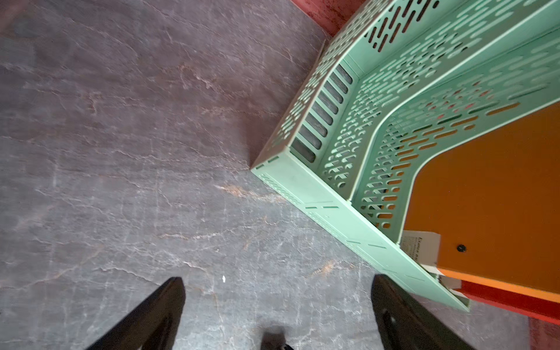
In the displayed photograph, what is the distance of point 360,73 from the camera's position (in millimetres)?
345

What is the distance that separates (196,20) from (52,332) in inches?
12.45

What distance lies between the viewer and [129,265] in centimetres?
18.0

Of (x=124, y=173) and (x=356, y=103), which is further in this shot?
(x=356, y=103)

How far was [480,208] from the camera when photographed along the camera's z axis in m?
0.221

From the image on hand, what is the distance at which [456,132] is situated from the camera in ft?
0.756

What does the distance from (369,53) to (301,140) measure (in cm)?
18.1

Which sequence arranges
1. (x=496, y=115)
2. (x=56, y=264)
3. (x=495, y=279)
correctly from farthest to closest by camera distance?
(x=496, y=115)
(x=495, y=279)
(x=56, y=264)

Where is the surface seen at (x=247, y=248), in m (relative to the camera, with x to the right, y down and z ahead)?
(-0.035, 0.081, 0.230)

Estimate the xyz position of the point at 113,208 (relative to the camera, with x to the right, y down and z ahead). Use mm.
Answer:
(-152, 30, 181)

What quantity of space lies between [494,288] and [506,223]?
75 mm

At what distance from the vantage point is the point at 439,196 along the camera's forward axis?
0.871 feet

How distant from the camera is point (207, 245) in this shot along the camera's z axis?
211 mm

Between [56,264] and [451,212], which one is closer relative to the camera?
[56,264]

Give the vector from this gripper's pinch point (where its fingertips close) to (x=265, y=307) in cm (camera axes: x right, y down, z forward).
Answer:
(-1.5, 9.5, 13.3)

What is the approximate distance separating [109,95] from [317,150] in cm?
24.6

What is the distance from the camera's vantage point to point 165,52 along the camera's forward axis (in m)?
0.222

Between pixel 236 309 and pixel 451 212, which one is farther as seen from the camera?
pixel 451 212

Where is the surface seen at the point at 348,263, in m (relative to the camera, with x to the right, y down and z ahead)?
(0.104, 0.124, 0.291)

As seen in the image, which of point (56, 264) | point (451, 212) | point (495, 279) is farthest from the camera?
point (451, 212)

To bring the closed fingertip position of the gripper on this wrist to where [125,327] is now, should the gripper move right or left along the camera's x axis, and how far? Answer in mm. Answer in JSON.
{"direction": "left", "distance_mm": 51}

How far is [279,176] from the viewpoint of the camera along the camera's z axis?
0.213m

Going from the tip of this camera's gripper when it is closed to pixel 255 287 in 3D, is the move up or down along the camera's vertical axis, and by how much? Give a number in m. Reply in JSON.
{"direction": "down", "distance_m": 0.072}

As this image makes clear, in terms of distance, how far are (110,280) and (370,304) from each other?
1.080 ft

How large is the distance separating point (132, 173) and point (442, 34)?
14.36 inches

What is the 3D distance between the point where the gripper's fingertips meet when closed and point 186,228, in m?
0.145

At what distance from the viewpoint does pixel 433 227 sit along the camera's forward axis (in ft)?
0.813
